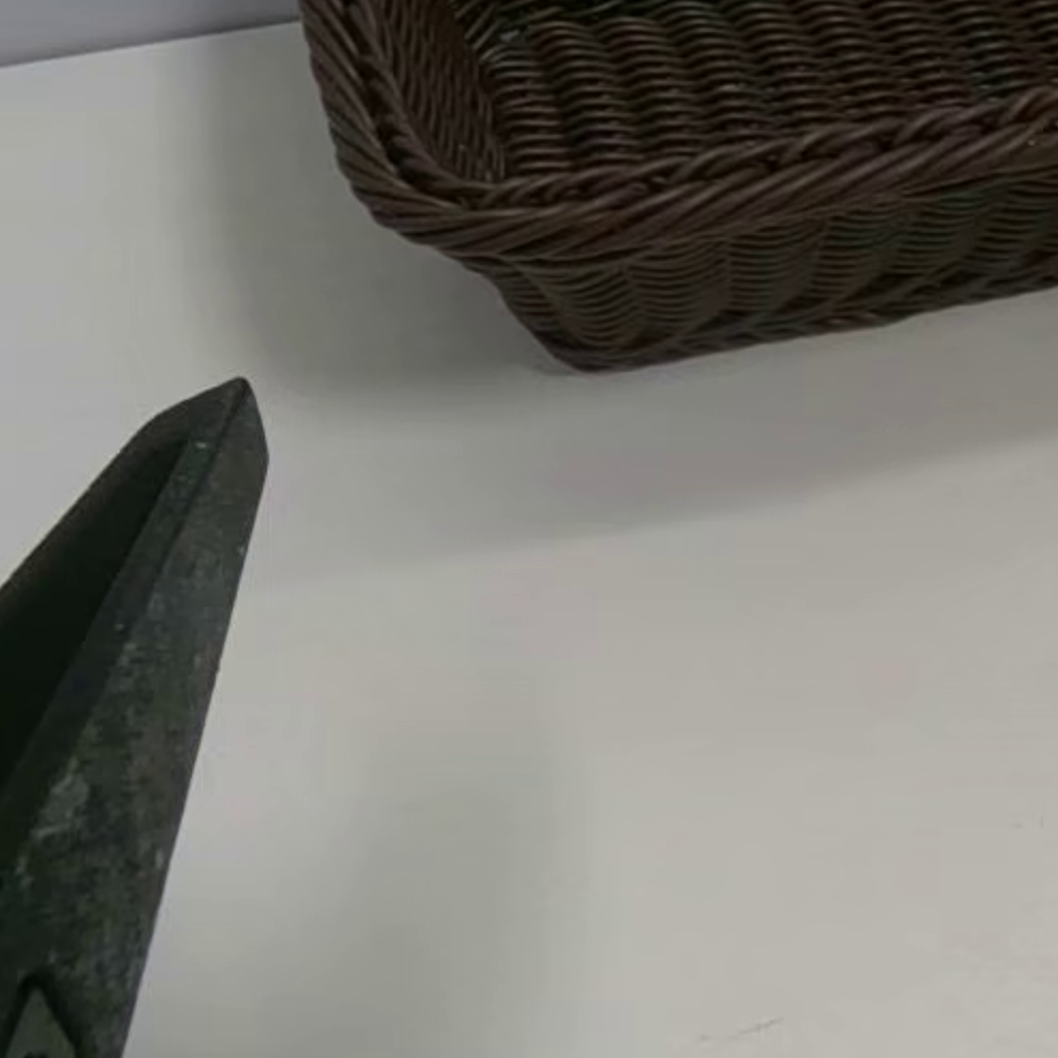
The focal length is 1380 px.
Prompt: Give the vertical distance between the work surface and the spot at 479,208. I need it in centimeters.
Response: It's 9.9 cm up.

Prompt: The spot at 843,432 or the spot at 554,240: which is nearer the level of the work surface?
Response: It's the spot at 843,432.

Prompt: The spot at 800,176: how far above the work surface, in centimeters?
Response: It's 10.0 cm up.

